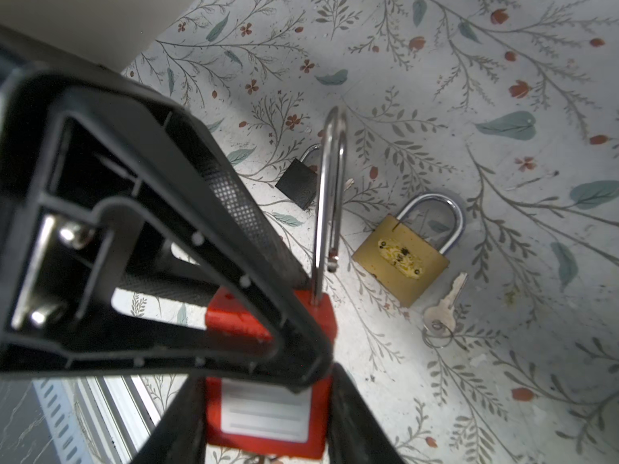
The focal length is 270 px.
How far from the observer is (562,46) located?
206 millimetres

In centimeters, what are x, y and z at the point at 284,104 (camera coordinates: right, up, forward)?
(-2.4, 10.9, 24.5)

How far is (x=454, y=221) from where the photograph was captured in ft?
0.67

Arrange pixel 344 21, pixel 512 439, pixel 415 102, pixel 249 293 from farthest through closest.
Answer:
pixel 344 21
pixel 415 102
pixel 512 439
pixel 249 293

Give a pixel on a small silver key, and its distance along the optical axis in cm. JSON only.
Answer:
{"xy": [444, 308], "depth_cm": 19.8}

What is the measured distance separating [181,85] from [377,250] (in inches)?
10.13

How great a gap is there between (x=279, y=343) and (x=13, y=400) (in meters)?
0.42

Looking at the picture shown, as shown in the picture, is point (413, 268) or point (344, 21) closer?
point (413, 268)

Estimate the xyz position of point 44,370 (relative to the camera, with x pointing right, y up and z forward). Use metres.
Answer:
(-0.061, -0.030, 0.054)

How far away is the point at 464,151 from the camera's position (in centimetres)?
21.0

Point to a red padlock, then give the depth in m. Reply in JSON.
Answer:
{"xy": [266, 411], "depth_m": 0.080}

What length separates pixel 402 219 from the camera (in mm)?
211

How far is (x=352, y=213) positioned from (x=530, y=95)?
0.445 ft

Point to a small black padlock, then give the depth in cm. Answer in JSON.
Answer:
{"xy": [299, 181], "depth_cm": 22.1}

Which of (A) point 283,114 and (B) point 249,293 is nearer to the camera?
(B) point 249,293

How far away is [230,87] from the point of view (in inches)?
10.25

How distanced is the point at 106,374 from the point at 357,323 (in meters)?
0.17

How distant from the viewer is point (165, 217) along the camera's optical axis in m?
0.05

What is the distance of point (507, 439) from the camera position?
18.4 centimetres

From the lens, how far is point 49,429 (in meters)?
0.25
